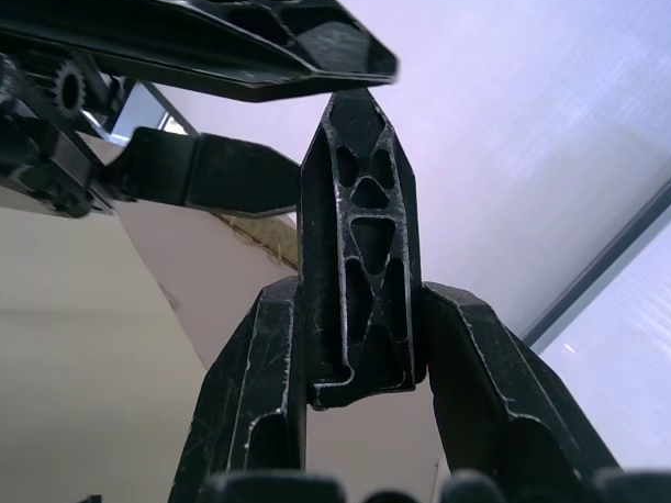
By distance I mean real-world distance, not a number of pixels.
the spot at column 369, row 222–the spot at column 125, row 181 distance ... 0.095 m
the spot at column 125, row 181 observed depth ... 0.145 m
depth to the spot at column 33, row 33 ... 0.071 m
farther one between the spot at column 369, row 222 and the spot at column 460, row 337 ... the spot at column 369, row 222
